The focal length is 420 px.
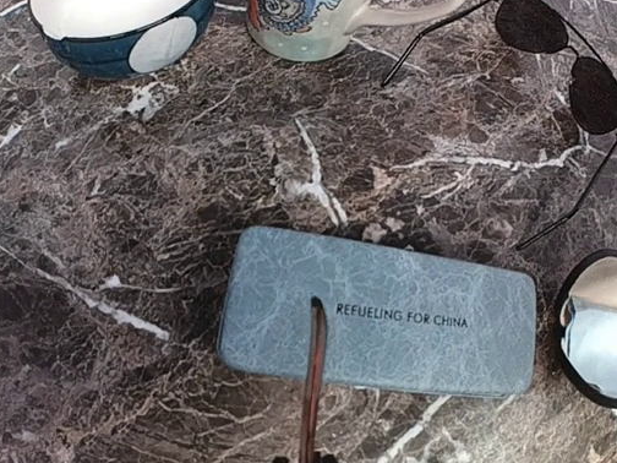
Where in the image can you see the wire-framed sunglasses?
(598,96)

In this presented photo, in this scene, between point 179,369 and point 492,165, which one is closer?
point 179,369

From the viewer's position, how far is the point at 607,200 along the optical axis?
27.9cm

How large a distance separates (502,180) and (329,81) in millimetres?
132

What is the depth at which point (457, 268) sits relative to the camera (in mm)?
199

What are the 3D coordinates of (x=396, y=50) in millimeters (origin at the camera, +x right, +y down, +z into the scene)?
(63, -130, 280)

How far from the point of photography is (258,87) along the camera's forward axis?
25.1cm

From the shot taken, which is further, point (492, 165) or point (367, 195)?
point (492, 165)

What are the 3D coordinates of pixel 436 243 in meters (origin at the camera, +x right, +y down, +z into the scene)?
(0.075, 0.006, 0.240)

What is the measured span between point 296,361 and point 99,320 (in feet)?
0.35

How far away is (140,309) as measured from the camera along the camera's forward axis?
0.20 metres

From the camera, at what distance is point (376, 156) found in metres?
0.25

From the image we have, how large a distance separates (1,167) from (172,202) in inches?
4.60

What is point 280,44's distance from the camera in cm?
24.8

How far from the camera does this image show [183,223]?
0.22 meters

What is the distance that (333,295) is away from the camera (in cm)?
18.5

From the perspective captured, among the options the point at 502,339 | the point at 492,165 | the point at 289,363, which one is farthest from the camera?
the point at 492,165

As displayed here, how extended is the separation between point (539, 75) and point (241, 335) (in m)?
0.32
